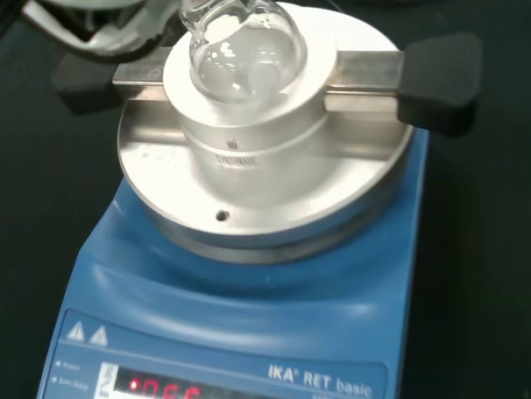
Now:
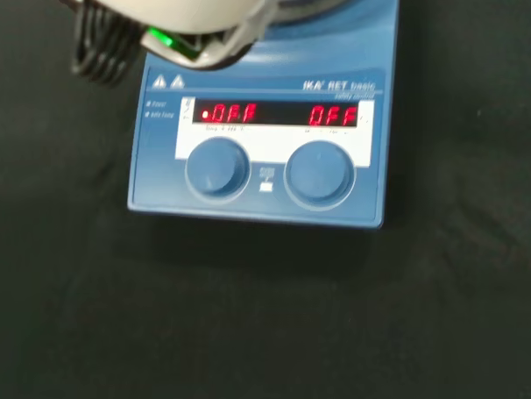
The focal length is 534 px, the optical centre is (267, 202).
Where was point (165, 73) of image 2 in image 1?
[85, 320]
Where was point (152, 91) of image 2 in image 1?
[65, 344]
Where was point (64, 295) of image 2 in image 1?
out of view
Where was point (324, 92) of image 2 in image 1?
[298, 387]
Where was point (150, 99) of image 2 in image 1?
[61, 358]
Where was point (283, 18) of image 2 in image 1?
[249, 263]
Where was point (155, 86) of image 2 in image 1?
[70, 338]
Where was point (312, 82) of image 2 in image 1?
[280, 369]
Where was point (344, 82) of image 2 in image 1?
[327, 378]
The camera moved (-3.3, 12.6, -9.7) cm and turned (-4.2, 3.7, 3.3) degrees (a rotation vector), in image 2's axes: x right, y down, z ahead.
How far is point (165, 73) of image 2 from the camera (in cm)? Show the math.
Same point in image 1: (85, 320)
Lens distortion: small
Corrected for the turn = (85, 320) rotated by (4.2, -3.7, -3.3) degrees = (55, 293)
Shift in y = 293 - 73 = 220 px
Pixels from centre = 293 - 202 = 91 px
Depth = (focal length * move down - pixels from centre * move ahead) / shift = (534 * 12.6 - 91 * (-9.7)) / 220 = (6728.4 - (-882.7)) / 220 = 7611.1 / 220 = 34.6 cm
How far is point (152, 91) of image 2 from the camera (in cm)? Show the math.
Same point in image 1: (65, 344)
Lens distortion: small
Corrected for the turn = (65, 344) rotated by (4.2, -3.7, -3.3) degrees = (36, 318)
Shift in y = 318 - 91 = 227 px
Pixels from centre = 318 - 202 = 116 px
Depth = (focal length * move down - pixels from centre * move ahead) / shift = (534 * 12.6 - 116 * (-9.7)) / 227 = (6728.4 - (-1125.2)) / 227 = 7853.6 / 227 = 34.6 cm
